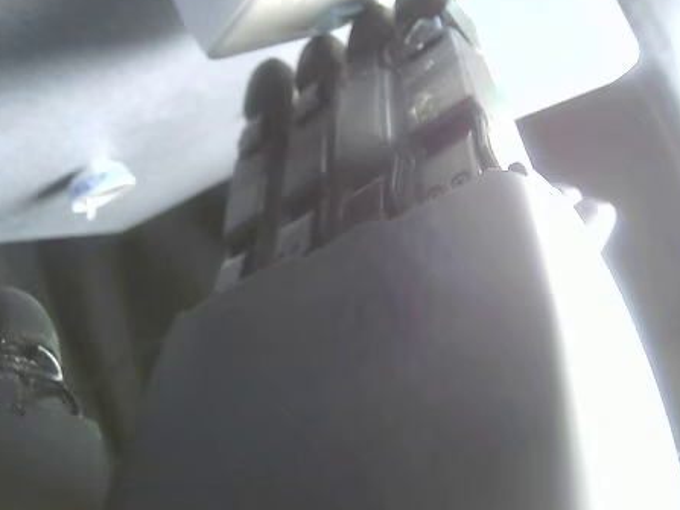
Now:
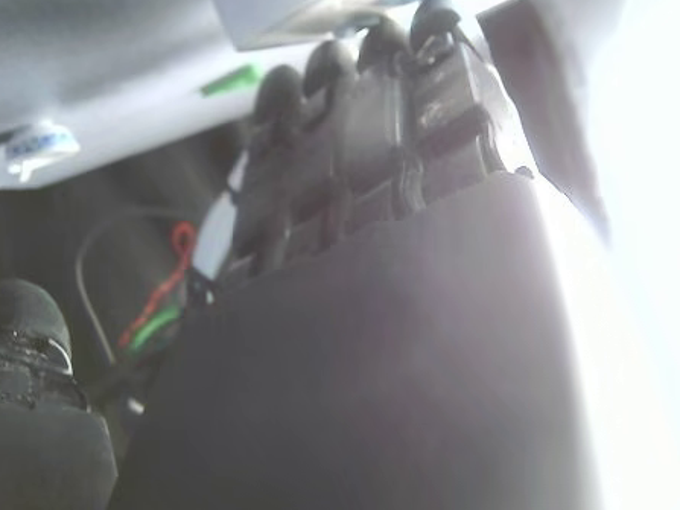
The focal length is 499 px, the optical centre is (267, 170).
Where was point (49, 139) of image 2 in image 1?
[105, 175]
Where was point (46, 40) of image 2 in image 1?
[67, 74]
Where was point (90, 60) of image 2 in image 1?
[119, 90]
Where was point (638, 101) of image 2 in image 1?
out of view
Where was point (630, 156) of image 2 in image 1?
out of view
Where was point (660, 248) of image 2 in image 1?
out of view
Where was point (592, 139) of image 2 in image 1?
out of view
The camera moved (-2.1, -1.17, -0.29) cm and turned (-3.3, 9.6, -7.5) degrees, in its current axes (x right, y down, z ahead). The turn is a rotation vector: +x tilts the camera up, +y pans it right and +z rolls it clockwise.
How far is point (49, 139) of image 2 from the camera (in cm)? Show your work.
In image 1: (105, 175)
Lens distortion: small
Corrected for the turn = (105, 175) rotated by (3.3, -9.6, 7.5) degrees = (9, 117)
Disparity in x = 9 − 49 = -40 px
Pixels from centre = 9 − 267 = -258 px
Depth = (focal length × move right − pixels from centre × move ahead) / disparity = (499 × (-2.1) − (-258) × (-0.29)) / (-40) = (-1047.9 − 74.82) / (-40) = -1122.72 / (-40) = 28.1 cm
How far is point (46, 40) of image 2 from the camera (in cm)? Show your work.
In image 1: (67, 74)
Lens distortion: small
Corrected for the turn = (67, 74) rotated by (3.3, -9.6, 7.5) degrees = (-24, 0)
Disparity in x = -24 − 46 = -70 px
Pixels from centre = -24 − 267 = -291 px
Depth = (focal length × move right − pixels from centre × move ahead) / disparity = (499 × (-2.1) − (-291) × (-0.29)) / (-70) = (-1047.9 − 84.39) / (-70) = -1132.29 / (-70) = 16.2 cm
